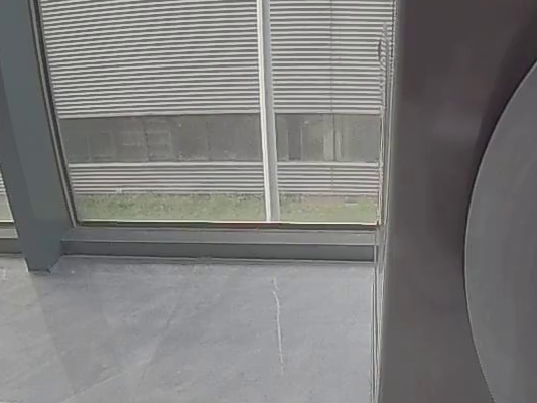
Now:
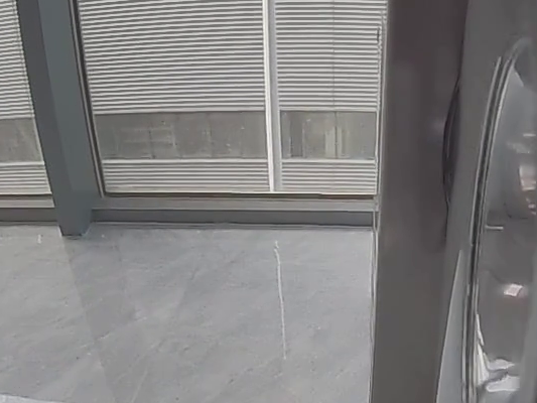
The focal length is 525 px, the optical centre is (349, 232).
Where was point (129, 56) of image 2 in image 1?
[100, 71]
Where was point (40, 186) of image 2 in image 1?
[6, 214]
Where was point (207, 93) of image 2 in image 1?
[187, 112]
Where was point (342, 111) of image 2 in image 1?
[339, 132]
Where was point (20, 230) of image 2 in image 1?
out of view
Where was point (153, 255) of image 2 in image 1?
[129, 296]
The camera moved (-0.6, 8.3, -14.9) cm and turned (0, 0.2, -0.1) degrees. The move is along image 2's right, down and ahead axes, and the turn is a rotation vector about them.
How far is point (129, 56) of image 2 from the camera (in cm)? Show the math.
In image 1: (100, 71)
Lens distortion: too large to triangulate
Estimated depth: about 125.3 cm
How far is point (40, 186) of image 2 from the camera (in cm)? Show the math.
In image 1: (6, 214)
Lens distortion: too large to triangulate
Estimated depth: about 137.9 cm
